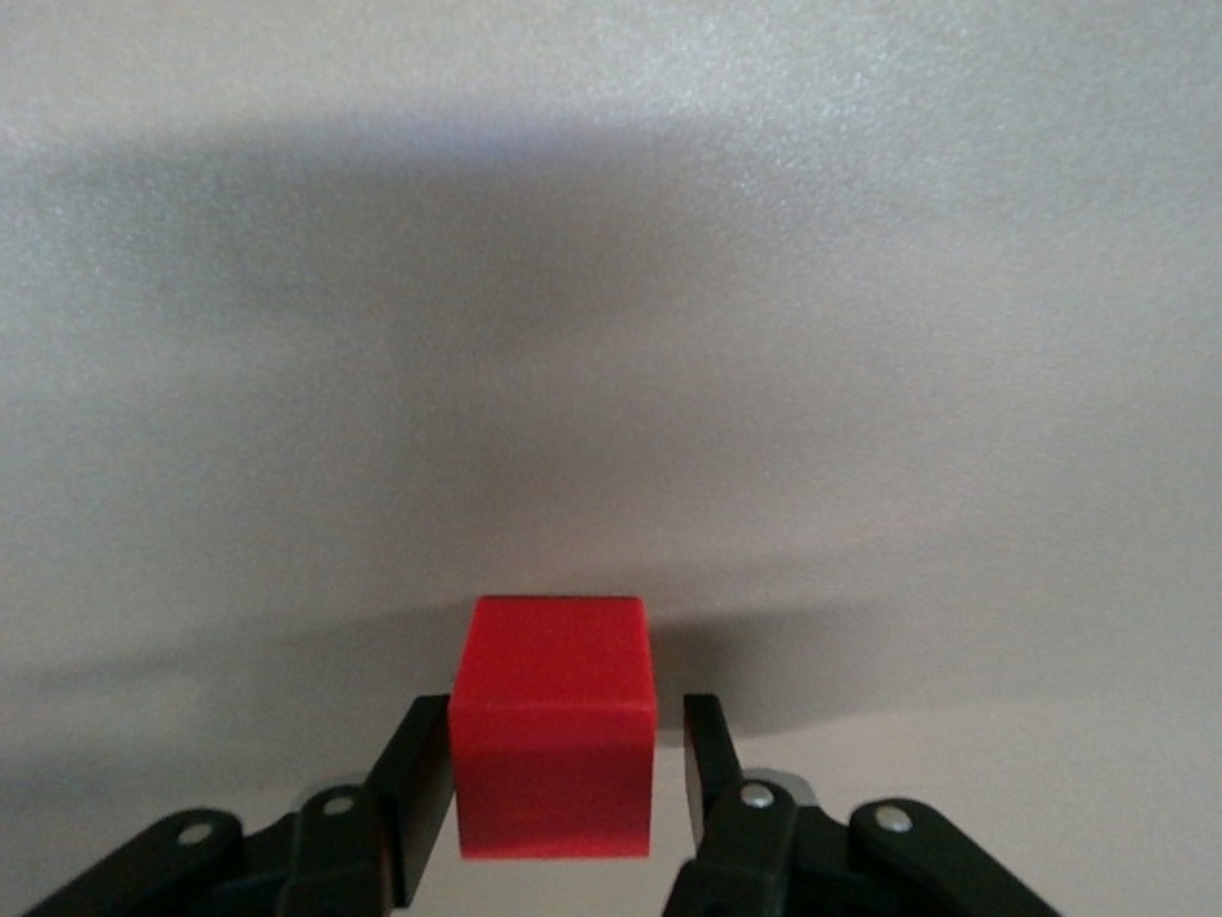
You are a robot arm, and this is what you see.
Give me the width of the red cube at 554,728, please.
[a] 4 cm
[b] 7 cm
a
